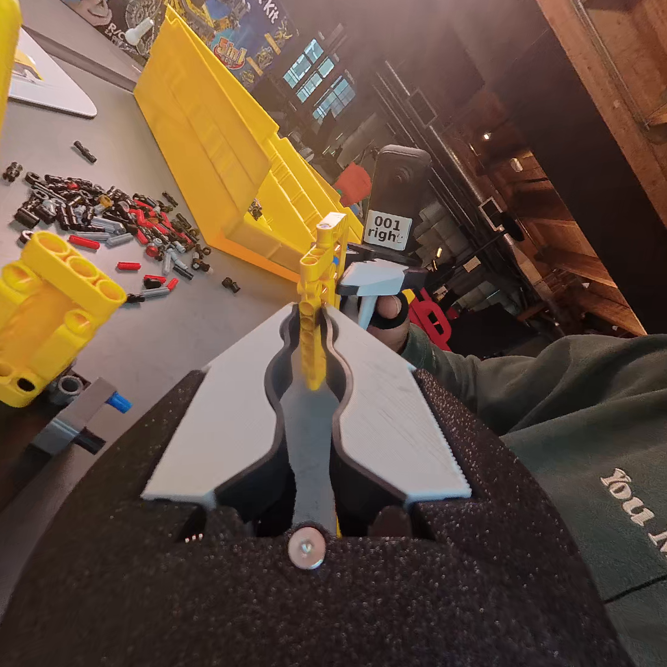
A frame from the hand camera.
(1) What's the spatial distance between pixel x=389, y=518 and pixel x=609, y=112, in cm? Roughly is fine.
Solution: My estimate is 458 centimetres.
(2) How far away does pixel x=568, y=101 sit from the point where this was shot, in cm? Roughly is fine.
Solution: I'd estimate 335 centimetres.
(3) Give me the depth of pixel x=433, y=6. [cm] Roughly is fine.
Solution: About 370 centimetres.
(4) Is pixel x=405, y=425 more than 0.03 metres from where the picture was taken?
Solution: yes
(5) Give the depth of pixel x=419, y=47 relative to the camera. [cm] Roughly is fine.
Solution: Close to 415 centimetres.
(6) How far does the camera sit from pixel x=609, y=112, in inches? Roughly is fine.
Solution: That's 128 inches.
